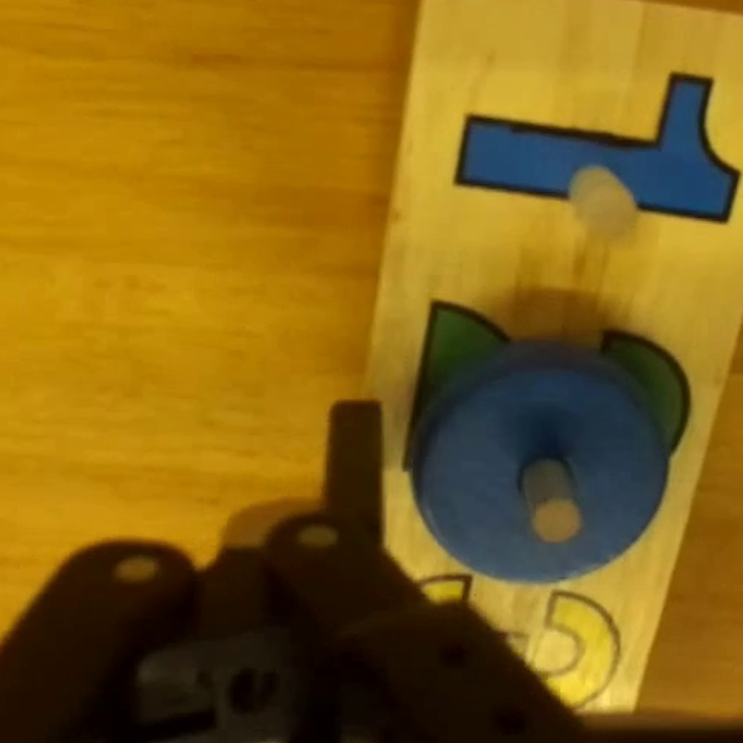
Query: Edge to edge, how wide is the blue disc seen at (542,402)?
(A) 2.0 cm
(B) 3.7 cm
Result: B
